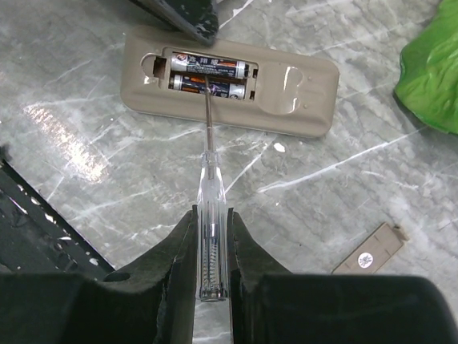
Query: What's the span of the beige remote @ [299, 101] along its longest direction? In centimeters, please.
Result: approximately 13.3 cm
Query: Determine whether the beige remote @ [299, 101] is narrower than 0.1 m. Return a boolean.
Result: true
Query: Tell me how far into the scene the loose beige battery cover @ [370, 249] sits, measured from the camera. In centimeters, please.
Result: approximately 22.5 cm
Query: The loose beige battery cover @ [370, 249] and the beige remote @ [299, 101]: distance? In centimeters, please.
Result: approximately 11.8 cm
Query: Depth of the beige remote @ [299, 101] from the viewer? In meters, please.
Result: approximately 0.194 m
